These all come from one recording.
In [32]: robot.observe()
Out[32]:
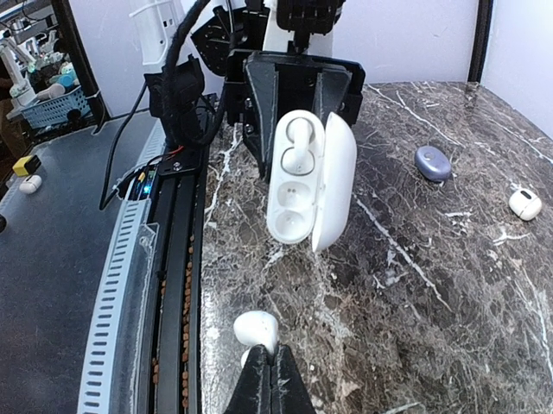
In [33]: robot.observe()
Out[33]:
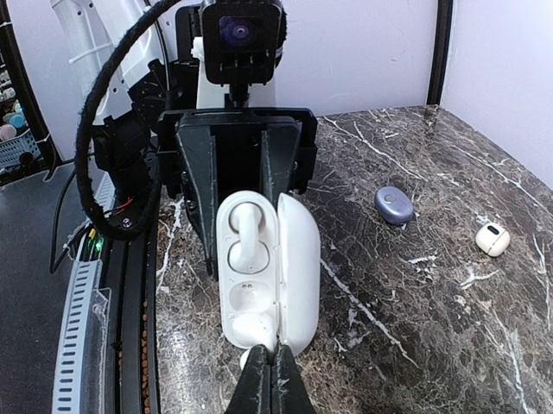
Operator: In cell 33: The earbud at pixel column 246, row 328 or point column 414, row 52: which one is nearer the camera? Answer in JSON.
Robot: {"answer": "earbud at pixel column 246, row 328"}
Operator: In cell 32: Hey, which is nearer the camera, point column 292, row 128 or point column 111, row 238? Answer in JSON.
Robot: {"answer": "point column 292, row 128"}
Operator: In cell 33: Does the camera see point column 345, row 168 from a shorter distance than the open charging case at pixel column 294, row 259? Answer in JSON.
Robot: {"answer": false}
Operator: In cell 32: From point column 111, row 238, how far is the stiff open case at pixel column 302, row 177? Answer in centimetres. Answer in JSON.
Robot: {"answer_cm": 31.4}
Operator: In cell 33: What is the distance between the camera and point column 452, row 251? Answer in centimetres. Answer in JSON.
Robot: {"answer_cm": 32.6}
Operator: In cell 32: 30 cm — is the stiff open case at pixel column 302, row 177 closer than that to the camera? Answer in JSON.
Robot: {"answer": true}
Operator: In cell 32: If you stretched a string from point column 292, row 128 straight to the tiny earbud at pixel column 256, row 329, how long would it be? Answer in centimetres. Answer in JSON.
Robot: {"answer_cm": 9.1}
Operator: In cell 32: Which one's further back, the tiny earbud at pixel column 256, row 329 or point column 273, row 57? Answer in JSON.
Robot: {"answer": "point column 273, row 57"}
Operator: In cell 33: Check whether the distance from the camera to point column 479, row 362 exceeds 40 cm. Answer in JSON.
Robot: {"answer": false}
